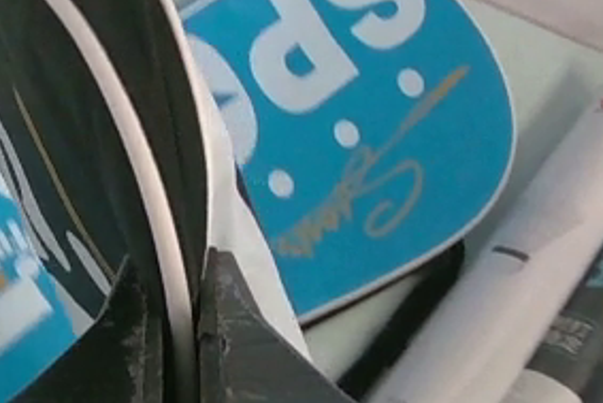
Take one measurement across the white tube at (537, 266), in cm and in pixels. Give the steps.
True size: about 6.6 cm
Opposite edges: (492, 232), (572, 292)
Apparent size = sqrt((572 - 492)^2 + (292 - 232)^2) = 100 px
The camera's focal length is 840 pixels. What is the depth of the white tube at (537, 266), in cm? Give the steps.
Depth = focal length * true size / apparent size = 840 * 6.6 / 100 = 55.4 cm
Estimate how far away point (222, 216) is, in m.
0.128
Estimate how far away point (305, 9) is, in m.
0.600
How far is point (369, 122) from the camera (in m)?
0.595
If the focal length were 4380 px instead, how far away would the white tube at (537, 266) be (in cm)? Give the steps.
Depth = focal length * true size / apparent size = 4380 * 6.6 / 100 = 289.1 cm
